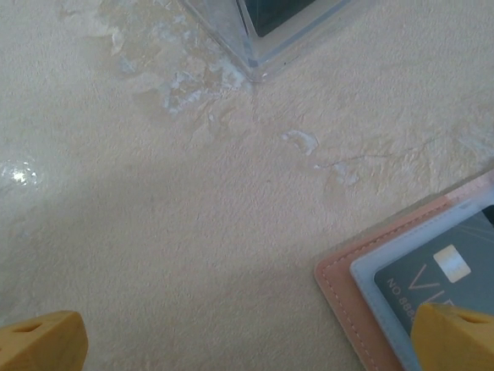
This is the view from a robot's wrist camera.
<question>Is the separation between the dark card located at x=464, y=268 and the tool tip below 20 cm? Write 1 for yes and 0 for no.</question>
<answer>1</answer>
